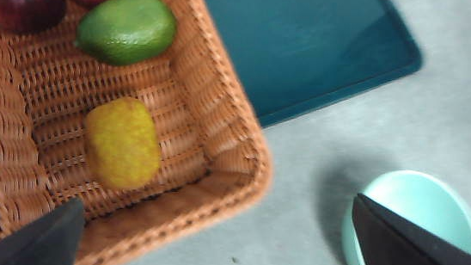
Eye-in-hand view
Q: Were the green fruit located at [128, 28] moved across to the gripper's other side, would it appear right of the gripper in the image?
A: yes
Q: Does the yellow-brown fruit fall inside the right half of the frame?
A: no
